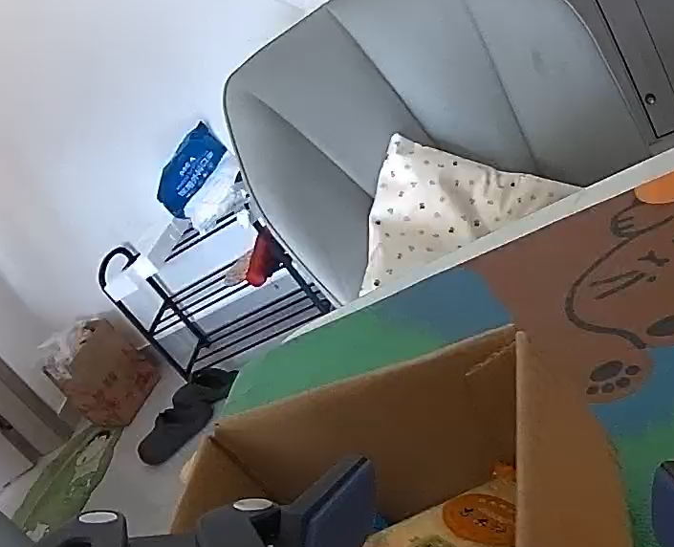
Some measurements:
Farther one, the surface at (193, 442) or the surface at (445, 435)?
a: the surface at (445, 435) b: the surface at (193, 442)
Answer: b
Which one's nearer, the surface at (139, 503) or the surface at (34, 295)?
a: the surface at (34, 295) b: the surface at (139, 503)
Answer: b
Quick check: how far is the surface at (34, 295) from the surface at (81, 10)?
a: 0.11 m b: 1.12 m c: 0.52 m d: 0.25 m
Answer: b
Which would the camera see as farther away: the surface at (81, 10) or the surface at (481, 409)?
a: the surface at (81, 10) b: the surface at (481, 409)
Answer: a
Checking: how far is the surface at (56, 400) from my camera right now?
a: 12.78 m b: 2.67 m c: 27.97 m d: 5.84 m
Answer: b
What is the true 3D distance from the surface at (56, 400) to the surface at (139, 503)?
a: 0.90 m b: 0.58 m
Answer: a
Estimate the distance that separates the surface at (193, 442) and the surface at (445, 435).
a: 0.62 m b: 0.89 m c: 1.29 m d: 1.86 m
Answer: d
